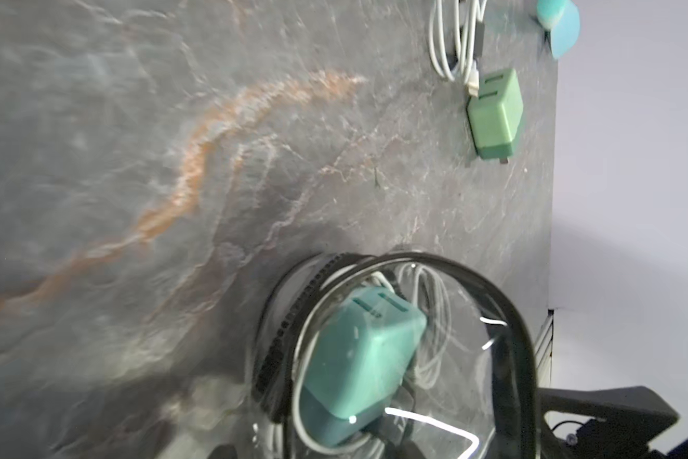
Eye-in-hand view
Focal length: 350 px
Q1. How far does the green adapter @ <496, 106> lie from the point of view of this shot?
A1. 24.1 centimetres

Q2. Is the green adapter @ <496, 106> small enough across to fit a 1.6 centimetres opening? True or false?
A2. false

